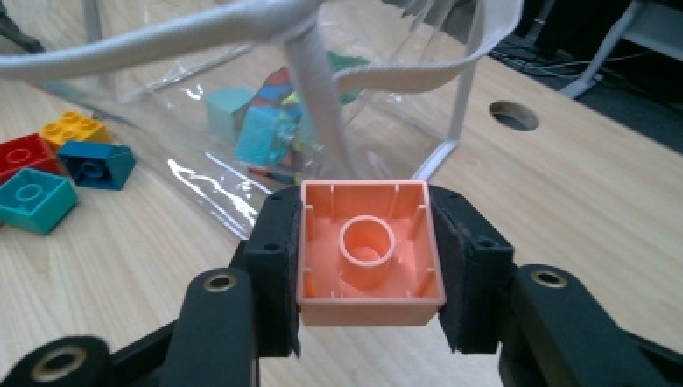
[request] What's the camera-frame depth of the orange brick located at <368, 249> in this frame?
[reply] 9.9 cm
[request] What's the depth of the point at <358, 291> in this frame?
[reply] 8.9 cm
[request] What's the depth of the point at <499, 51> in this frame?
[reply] 182.6 cm
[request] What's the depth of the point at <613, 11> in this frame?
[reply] 163.0 cm
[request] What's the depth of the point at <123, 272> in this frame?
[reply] 22.2 cm
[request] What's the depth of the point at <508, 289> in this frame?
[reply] 7.1 cm
